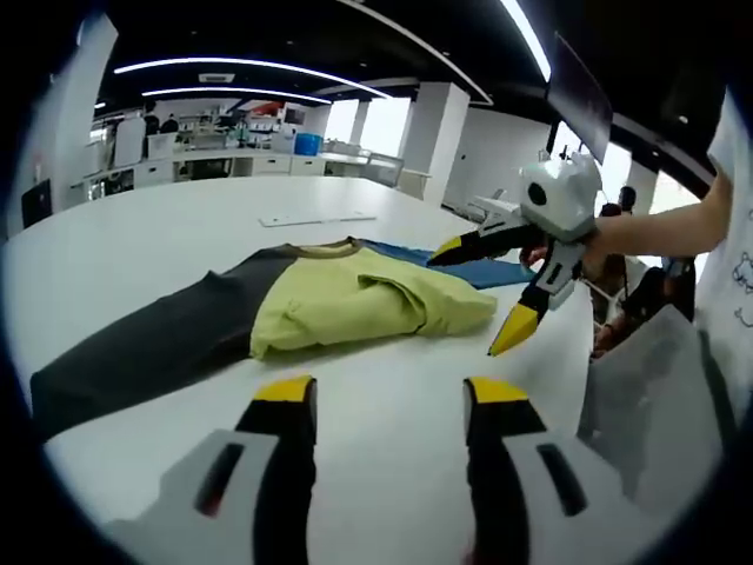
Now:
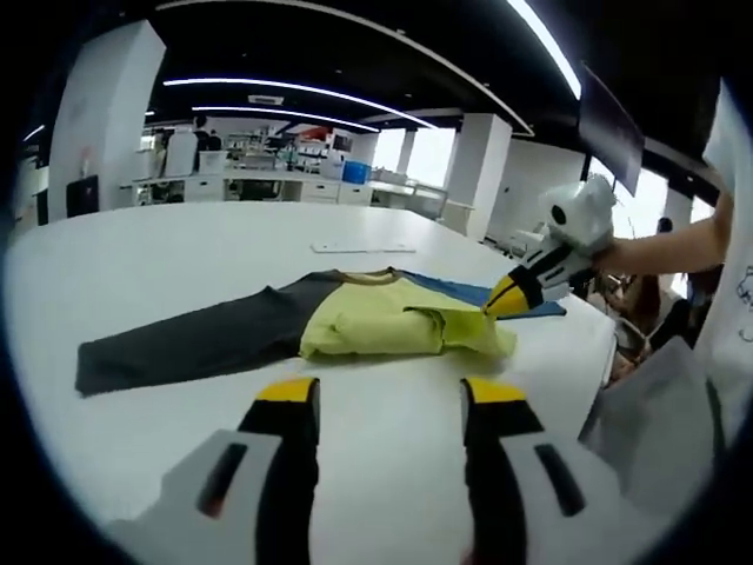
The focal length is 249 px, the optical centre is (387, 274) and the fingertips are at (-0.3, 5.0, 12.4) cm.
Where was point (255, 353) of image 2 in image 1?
[201, 359]
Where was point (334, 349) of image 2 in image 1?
[292, 342]
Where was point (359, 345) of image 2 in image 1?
[323, 333]
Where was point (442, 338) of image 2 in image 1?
[417, 316]
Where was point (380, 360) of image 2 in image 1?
[350, 349]
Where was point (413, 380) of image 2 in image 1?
[391, 367]
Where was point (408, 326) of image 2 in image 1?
[376, 305]
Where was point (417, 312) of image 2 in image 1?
[383, 287]
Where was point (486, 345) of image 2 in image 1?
[465, 319]
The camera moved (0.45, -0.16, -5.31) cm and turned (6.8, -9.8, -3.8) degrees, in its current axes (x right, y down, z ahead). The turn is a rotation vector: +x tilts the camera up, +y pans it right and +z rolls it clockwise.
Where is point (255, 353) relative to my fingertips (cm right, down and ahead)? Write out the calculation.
Same point in image 1: (201, 359)
Lens distortion: too large to triangulate
Depth by eye ≈ 23.3 cm
Right of the camera ≈ -14.3 cm
Down from the camera ≈ 8.6 cm
From the fingertips = (right, down, depth) - fingertips = (-14.3, 8.6, 23.3) - (-0.3, 5.0, 12.4) = (-14.0, 3.6, 10.9) cm
Between the fingers? no
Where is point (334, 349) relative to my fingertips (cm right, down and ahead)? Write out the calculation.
Same point in image 1: (292, 342)
Lens distortion: small
Without the rotation = (292, 342) rotated by (-6.8, 9.8, 3.8) degrees = (330, 366)
Parallax in y = 366 - 349 = 17 px
Pixels from centre = 366 - 274 = 92 px
Depth = (focal length · move down - pixels from centre · move ahead) / parallax = (249 · (-0.16) - 92 · (-5.31)) / 17 = (-39.84 - (-488.52)) / 17 = 448.68 / 17 = 26.4 cm
Right of the camera ≈ -5.9 cm
Down from the camera ≈ 8.3 cm
From the fingertips = (right, down, depth) - fingertips = (-5.9, 8.3, 26.4) - (-0.3, 5.0, 12.4) = (-5.6, 3.3, 14.0) cm
Between the fingers? no
